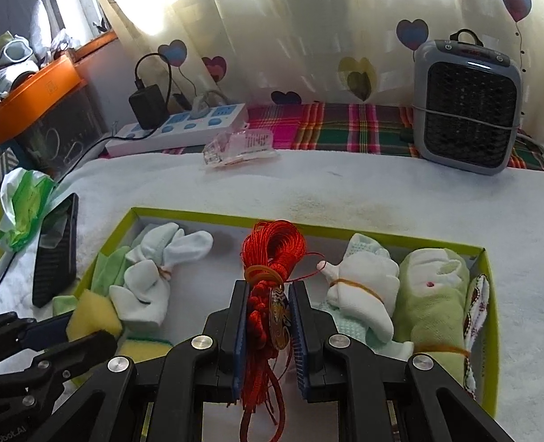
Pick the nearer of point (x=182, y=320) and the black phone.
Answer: point (x=182, y=320)
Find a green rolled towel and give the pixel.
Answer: (x=433, y=304)
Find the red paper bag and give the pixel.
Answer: not in frame
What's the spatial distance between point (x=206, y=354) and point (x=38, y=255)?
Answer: 32.5 cm
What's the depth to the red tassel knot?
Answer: 13.8 cm
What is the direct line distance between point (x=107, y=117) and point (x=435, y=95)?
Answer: 63.5 cm
